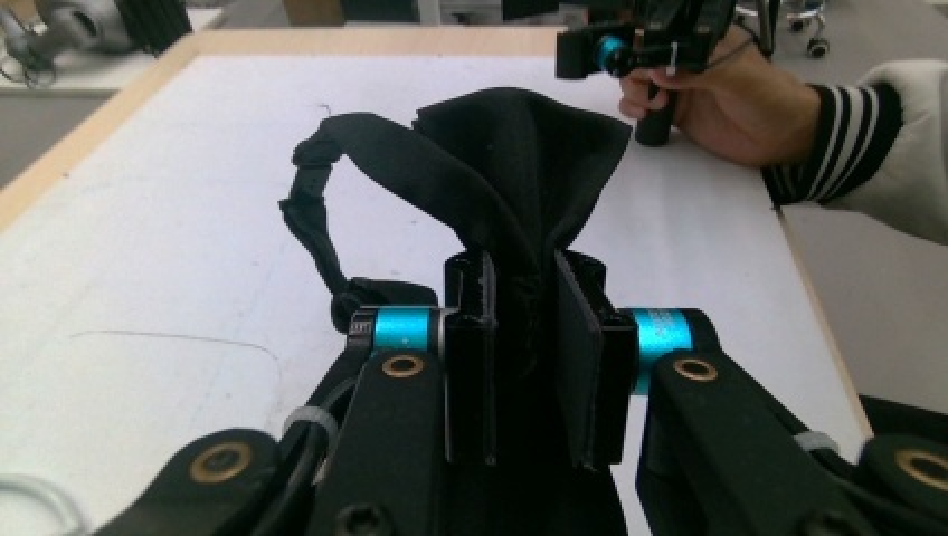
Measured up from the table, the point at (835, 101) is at 5.0 cm.
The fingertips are 12.2 cm off the table.
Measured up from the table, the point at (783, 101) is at 5.1 cm.
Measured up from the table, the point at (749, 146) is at 1.8 cm.
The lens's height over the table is 21.3 cm.
